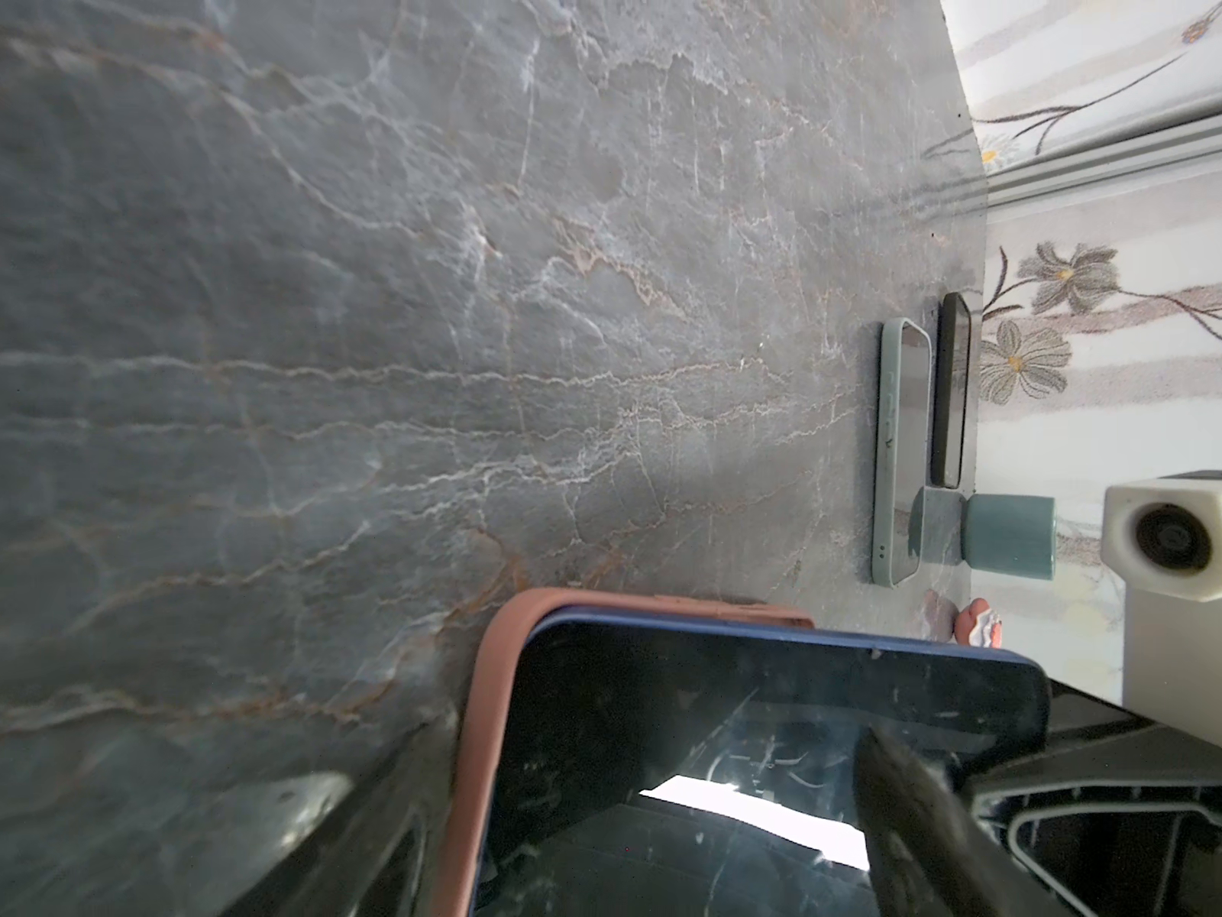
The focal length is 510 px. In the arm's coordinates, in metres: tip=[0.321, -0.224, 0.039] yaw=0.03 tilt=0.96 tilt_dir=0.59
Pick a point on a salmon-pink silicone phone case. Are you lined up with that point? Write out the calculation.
Salmon-pink silicone phone case: pixel (523, 613)
Where the gripper would land if lowered vertically: (569, 714)
Error right in the picture ≈ -0.006 m
Error up in the picture ≈ 0.020 m
Picture right, in the arm's axes = (cos(yaw), sin(yaw)) = (cos(0.03), sin(0.03)) = (1.000, 0.030)
Picture up, in the arm's axes = (-sin(yaw), cos(yaw)) = (-0.030, 1.000)
Move = error right * picture right + error up * picture up = -0.006 * (1.000, 0.030) + 0.020 * (-0.030, 1.000) = (-0.007, 0.020) m
Target = tip + move = (0.321, -0.224) + (-0.007, 0.020) = (0.314, -0.204) m
Distance to move = sqrt((-0.007)^2 + 0.020^2) = 0.021 m
Lined up (within 0.02 m)? 0.021 >= 0.02, so no
